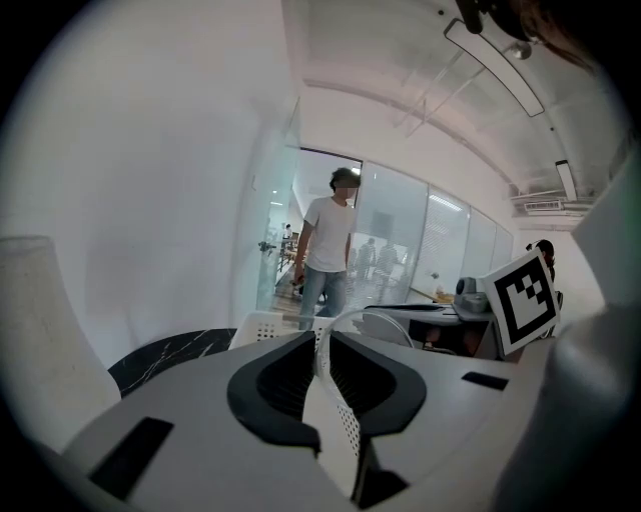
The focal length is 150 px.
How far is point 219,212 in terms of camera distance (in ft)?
2.146

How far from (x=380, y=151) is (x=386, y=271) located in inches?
68.64

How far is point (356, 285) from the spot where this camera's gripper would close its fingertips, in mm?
2058

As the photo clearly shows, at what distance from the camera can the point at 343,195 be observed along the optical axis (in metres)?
1.240

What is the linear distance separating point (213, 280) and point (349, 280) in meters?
1.680

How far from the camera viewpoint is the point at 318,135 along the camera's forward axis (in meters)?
1.740

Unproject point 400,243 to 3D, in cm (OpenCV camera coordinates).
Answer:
(114.9, -20.0, 202.7)

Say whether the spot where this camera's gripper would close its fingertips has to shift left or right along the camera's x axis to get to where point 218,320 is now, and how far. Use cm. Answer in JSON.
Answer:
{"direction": "left", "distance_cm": 61.9}

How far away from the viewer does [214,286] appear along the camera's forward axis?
70.8 centimetres

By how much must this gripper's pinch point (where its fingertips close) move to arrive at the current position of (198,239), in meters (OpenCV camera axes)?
(-0.526, -0.129, 0.429)

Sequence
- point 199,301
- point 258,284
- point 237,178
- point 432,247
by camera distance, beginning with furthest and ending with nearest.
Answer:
point 432,247 > point 258,284 > point 237,178 > point 199,301

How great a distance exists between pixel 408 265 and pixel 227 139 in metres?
2.433

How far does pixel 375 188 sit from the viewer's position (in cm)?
190.2

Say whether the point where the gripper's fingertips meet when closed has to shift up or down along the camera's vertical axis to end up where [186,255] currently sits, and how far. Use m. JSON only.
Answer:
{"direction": "up", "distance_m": 0.060}

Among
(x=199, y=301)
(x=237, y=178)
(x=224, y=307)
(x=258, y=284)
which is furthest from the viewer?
(x=258, y=284)

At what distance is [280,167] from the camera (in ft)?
4.414

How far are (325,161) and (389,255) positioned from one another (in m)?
1.653

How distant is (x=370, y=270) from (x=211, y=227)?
6.271ft

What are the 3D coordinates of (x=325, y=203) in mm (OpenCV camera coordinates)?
(37, -450, 1216)

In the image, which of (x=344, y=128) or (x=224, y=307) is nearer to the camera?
(x=224, y=307)

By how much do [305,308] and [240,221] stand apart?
0.956m

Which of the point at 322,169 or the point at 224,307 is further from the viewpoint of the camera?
the point at 322,169

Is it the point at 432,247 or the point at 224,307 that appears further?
the point at 432,247

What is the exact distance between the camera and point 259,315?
0.328 meters

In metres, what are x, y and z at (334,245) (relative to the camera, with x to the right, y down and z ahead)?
(0.116, -0.101, 1.287)

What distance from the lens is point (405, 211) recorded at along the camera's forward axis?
6.443 feet

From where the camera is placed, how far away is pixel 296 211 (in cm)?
305.0
